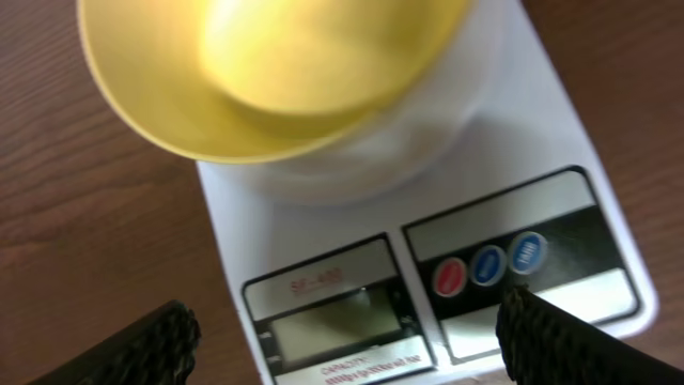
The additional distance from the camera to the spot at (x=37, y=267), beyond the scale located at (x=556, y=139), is 8.5 cm.
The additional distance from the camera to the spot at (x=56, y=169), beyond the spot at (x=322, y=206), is 7.3 cm.
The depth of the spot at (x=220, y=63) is 13.7 cm.
